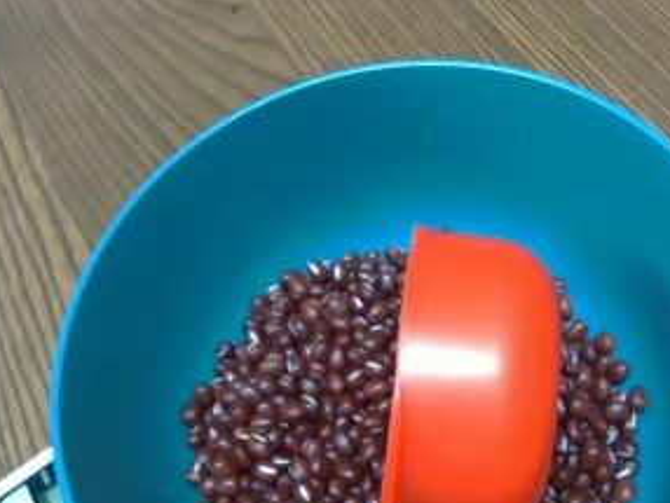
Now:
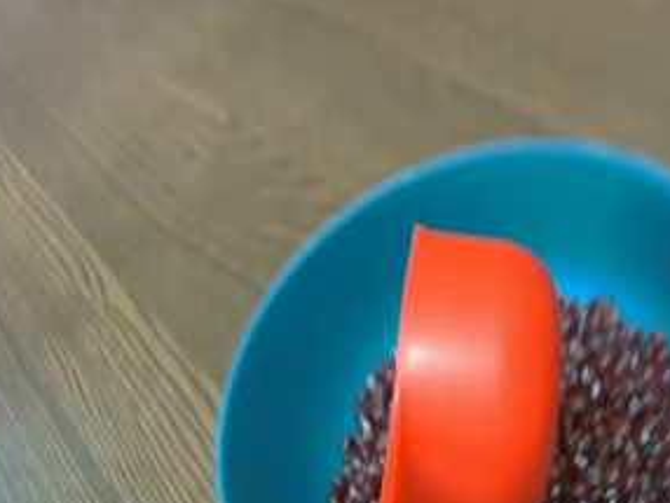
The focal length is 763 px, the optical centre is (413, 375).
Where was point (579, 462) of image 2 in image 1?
hidden
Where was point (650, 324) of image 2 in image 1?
[598, 320]
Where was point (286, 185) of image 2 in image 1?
[231, 35]
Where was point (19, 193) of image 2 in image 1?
out of view
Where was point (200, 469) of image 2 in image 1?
[34, 324]
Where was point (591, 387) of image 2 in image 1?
hidden
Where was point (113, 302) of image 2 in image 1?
out of view
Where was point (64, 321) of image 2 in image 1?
out of view
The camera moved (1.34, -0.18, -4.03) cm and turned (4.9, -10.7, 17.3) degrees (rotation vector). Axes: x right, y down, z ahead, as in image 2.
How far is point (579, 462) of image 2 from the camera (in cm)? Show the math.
Same point in image 1: hidden, so can't triangulate
Estimated depth: about 24.2 cm
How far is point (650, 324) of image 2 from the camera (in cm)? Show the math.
Same point in image 1: (598, 320)
Lens distortion: small
Corrected for the turn = (598, 320) rotated by (-4.9, 10.7, -17.3) degrees = (737, 305)
Shift in x = 737 - 650 = 87 px
Pixels from centre = 737 - 413 = 324 px
Depth = (focal length * move right - pixels from centre * move ahead) / shift = (763 * 1.34 - 324 * (-4.03)) / 87 = (1022.42 - (-1305.72)) / 87 = 2328.14 / 87 = 26.8 cm
